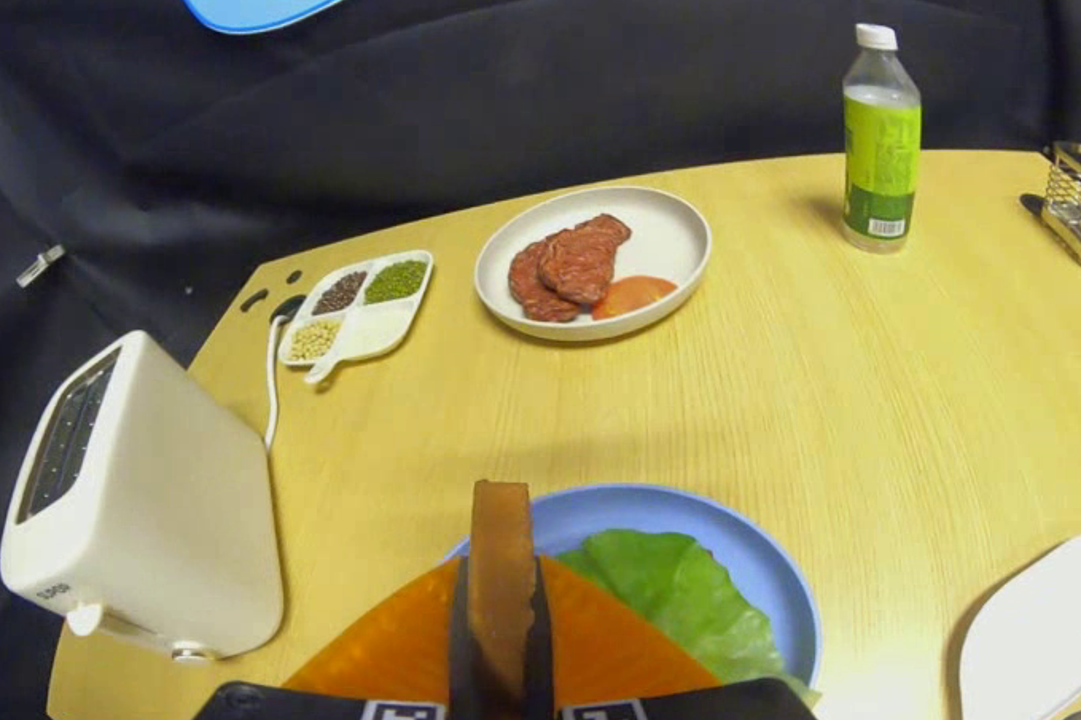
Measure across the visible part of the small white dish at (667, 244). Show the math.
Physical size ≈ 20.7 cm
Edge pixels: (475, 281), (711, 247)
Size in the image = √((711 − 475)² + (281 − 247)²) = 238 px
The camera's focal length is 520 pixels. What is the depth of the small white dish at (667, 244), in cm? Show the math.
Depth = focal length × physical size / size in the image = 520 × 20.7 / 238 = 45.2 cm
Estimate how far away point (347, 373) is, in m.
0.457
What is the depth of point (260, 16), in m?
0.437
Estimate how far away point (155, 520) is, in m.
0.214
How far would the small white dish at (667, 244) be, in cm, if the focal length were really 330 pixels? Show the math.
Depth = focal length × physical size / size in the image = 330 × 20.7 / 238 = 28.7 cm
